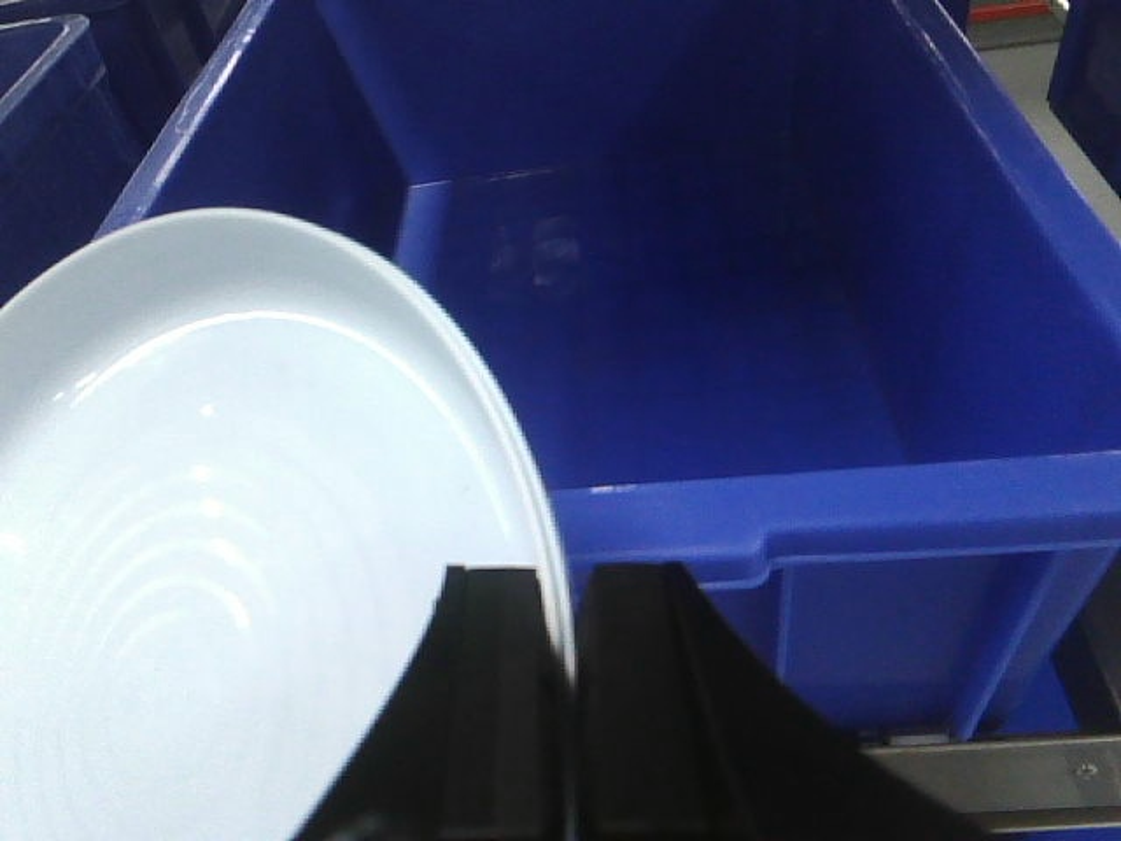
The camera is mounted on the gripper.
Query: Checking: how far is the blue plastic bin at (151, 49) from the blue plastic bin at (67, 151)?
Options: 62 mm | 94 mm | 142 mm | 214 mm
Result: 142 mm
